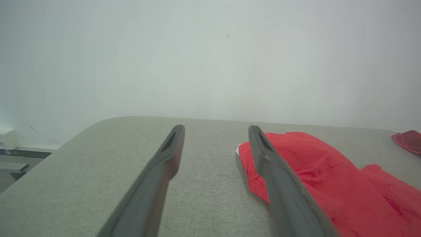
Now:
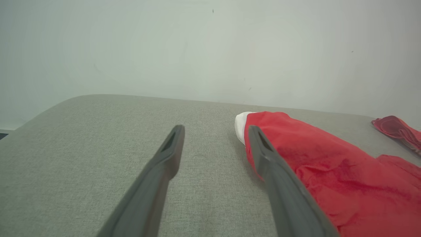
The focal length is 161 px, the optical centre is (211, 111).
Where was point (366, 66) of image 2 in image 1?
[382, 79]
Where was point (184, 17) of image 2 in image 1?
[200, 44]
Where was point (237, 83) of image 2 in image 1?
[251, 101]
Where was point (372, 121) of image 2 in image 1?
[392, 136]
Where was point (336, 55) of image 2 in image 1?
[350, 70]
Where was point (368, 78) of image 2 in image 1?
[385, 91]
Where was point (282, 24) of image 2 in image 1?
[293, 45]
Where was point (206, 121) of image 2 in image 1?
[225, 141]
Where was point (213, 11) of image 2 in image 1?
[226, 37]
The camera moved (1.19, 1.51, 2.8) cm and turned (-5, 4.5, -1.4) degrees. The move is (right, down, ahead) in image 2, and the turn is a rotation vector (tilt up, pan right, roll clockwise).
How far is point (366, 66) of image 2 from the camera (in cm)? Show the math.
In image 1: (382, 79)
Lens distortion: too large to triangulate
Estimated depth ≈ 65.3 cm
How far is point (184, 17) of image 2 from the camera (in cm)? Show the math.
In image 1: (200, 44)
Lens distortion: small
With the camera's turn undone = (200, 44) rotated by (5, -4.5, 1.4) degrees = (188, 26)
Parallax in y = 26 − 17 = 9 px, too small to triangulate
Estimated depth ≈ 51.8 cm
